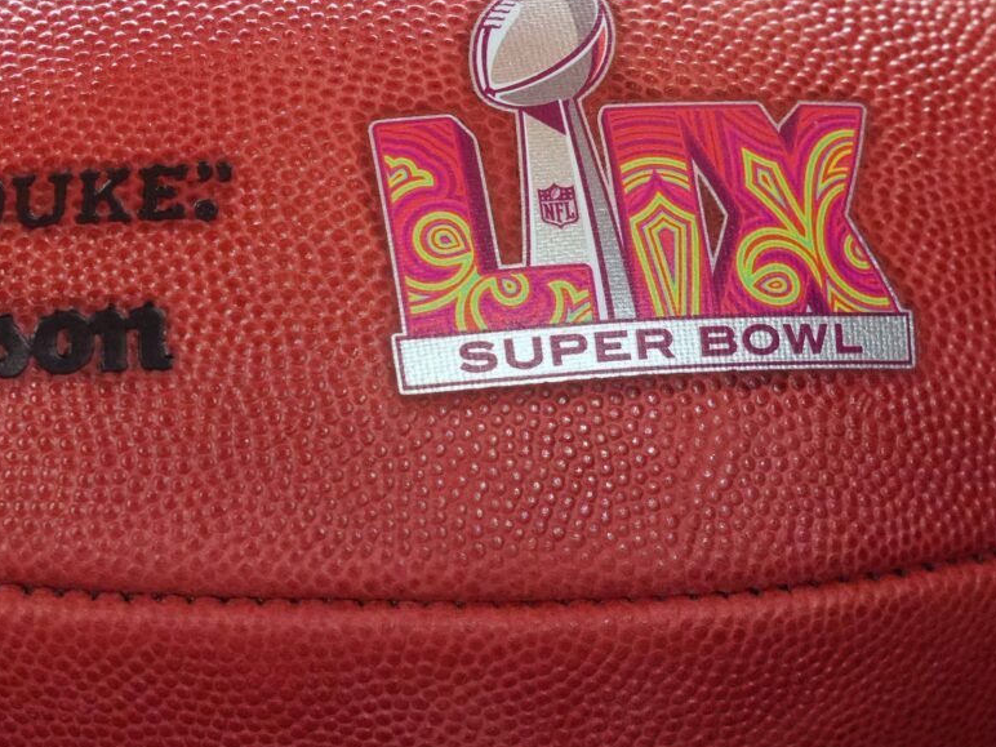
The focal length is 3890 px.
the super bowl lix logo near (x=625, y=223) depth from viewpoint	53.0 cm
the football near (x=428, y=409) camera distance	52.2 cm
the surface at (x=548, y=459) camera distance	52.3 cm
